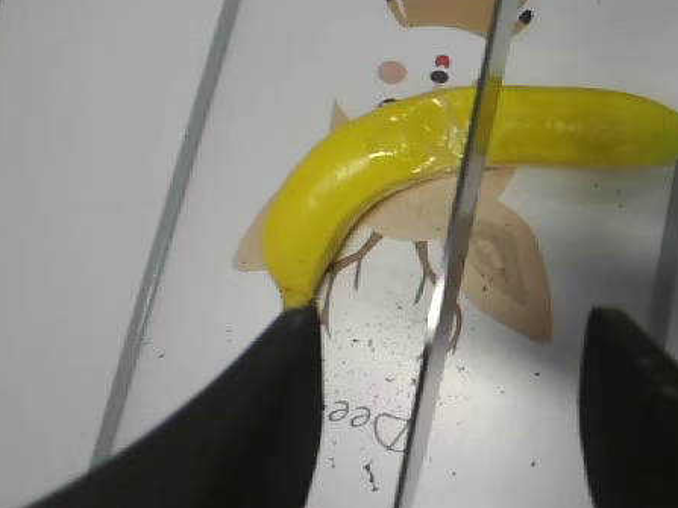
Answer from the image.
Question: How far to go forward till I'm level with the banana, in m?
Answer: 0.172

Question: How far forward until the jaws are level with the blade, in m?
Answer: 0.165

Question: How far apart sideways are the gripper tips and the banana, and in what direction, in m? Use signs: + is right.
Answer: -0.015

